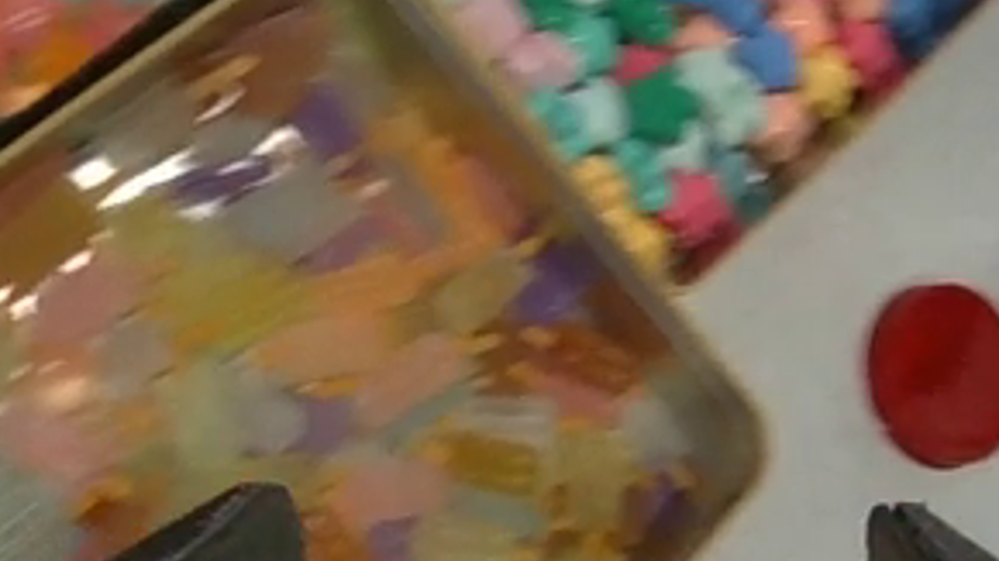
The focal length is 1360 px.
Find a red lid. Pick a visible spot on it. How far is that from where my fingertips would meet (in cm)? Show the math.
Where the fingertips would meet: pixel (577, 532), depth ≈ 14.9 cm
Red lid: pixel (949, 380), depth ≈ 46.1 cm
Forward = object depth - fingertip depth = 46.1 - 14.9 = 31.2 cm
Right of the fingertips ≈ 11.6 cm
Down from the fingertips ≈ -1.6 cm
Distance = √(forward² + right² + down²) = √(31.2² + 11.6² + (-1.6)²) = 33.3 cm
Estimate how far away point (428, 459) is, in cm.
36.4
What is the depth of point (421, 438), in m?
0.36
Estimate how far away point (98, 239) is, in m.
0.33
